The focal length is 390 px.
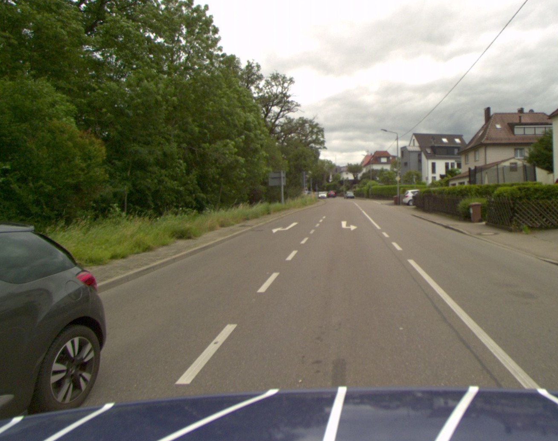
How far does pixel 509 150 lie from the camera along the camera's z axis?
131 feet

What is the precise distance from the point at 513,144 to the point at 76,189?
42.2m

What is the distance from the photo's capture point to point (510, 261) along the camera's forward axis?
28.3ft

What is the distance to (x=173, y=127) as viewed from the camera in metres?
25.6

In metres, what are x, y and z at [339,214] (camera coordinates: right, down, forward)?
(4.41, -0.38, 26.84)

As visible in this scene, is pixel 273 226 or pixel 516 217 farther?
pixel 273 226

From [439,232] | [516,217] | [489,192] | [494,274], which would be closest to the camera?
[494,274]

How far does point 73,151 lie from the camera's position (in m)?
15.0

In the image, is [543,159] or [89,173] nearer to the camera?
[89,173]

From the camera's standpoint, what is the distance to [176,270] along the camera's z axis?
980 centimetres

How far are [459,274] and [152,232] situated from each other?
29.1 ft

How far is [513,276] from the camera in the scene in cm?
700

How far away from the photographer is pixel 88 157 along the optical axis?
1534 cm

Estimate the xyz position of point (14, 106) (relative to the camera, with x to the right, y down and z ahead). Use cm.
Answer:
(-844, -377, 1411)

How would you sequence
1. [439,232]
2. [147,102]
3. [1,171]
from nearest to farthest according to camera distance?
[1,171], [439,232], [147,102]

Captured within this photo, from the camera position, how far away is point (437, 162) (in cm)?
7399

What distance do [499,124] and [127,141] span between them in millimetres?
40291

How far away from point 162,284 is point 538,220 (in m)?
12.2

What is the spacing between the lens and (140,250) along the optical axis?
36.9 feet

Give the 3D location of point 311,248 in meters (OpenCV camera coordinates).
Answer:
(1.08, 0.84, 11.81)

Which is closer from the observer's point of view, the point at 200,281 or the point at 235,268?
the point at 200,281

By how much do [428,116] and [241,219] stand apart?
13.9m

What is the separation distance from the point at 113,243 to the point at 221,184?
22.3 m
